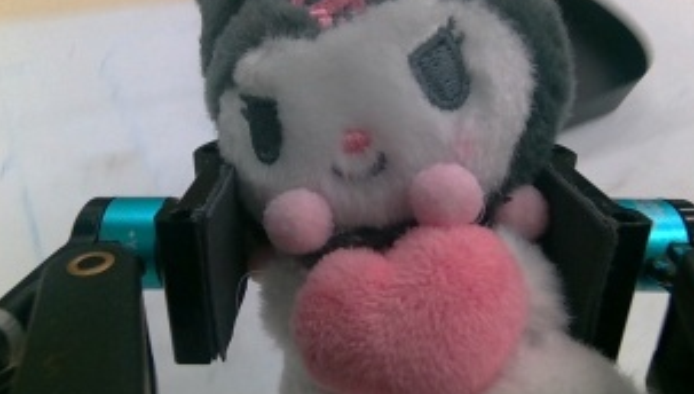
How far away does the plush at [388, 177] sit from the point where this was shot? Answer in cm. 8.4
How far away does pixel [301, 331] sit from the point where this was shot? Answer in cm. 7.4
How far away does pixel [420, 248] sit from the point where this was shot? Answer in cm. 7.5
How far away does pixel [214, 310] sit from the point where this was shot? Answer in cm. 8.2
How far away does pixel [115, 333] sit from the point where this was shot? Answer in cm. 5.8
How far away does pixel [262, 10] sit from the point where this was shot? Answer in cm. 9.0
